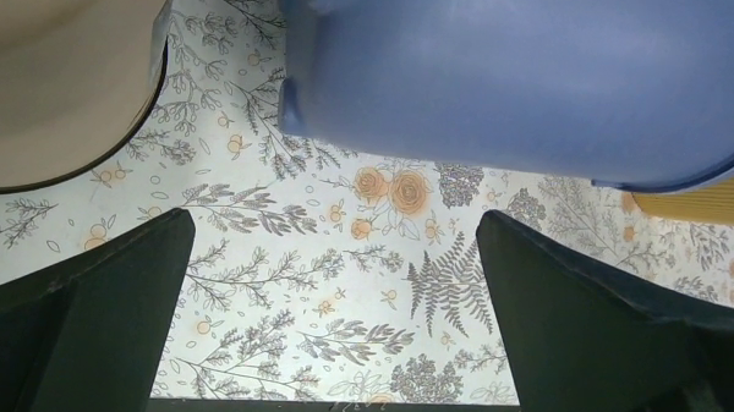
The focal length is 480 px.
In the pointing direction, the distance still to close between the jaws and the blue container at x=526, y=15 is 104 millimeters.
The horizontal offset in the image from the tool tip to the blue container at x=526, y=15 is 85 millimeters right.
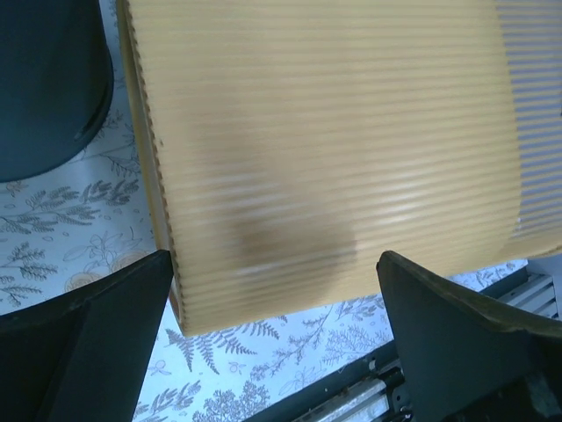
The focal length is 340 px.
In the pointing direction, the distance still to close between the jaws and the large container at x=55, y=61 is 87 millimeters.
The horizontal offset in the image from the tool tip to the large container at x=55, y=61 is 110 millimeters left.
